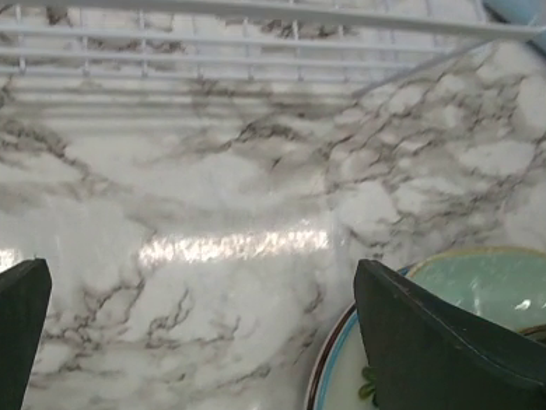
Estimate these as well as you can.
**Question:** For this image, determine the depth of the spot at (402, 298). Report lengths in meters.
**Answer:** 0.115 m

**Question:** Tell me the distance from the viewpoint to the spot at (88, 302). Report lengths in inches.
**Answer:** 10.3 in

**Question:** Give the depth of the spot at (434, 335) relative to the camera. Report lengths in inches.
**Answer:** 3.8 in

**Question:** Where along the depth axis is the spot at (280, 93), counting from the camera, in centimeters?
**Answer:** 33.4 cm

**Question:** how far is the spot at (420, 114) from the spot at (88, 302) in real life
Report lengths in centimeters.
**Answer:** 24.8 cm

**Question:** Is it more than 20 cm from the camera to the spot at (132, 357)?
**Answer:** Yes

